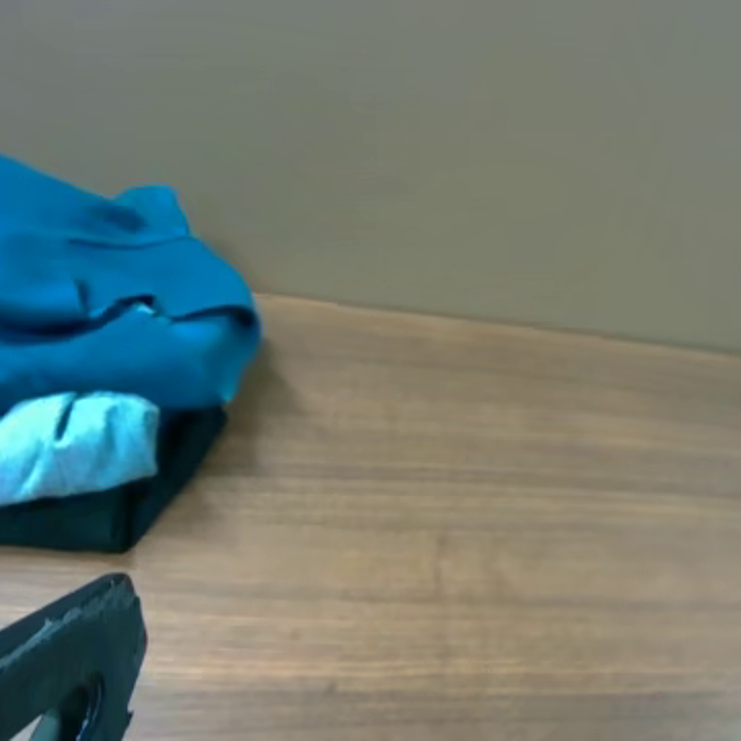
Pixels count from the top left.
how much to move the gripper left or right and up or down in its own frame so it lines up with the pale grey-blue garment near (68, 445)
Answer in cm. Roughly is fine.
It's 19cm left and 10cm down in the gripper's frame.
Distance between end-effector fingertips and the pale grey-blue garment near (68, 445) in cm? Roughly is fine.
Estimated at 29cm.
